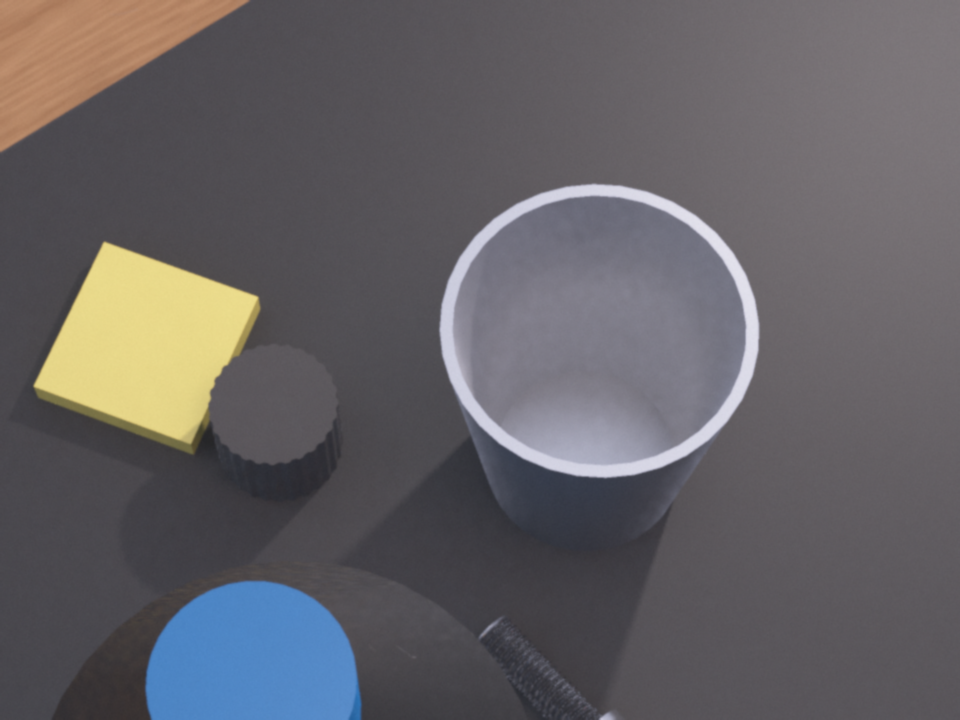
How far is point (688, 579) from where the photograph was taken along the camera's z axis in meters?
0.699

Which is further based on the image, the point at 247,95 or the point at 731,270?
the point at 247,95

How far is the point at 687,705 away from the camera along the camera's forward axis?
2.250 ft

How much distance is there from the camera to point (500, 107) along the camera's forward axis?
2.477 ft

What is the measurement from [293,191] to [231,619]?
383mm

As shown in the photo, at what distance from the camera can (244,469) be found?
0.689m

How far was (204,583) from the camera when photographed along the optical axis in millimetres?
449

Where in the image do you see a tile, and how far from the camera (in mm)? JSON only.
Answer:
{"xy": [146, 347], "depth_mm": 716}

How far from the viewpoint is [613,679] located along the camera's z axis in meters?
0.689

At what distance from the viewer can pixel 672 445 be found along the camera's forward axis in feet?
2.327

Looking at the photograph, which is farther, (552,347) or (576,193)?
(552,347)

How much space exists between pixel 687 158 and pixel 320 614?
15.66 inches

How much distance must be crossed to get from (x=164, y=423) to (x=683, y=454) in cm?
16.3

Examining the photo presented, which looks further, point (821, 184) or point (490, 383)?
point (821, 184)

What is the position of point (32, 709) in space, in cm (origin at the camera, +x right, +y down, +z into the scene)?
(-11.9, 9.3, 68.5)

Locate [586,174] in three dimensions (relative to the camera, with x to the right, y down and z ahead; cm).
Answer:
(3.1, -5.4, 74.7)

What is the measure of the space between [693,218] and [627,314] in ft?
0.179

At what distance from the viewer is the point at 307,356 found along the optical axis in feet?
2.271
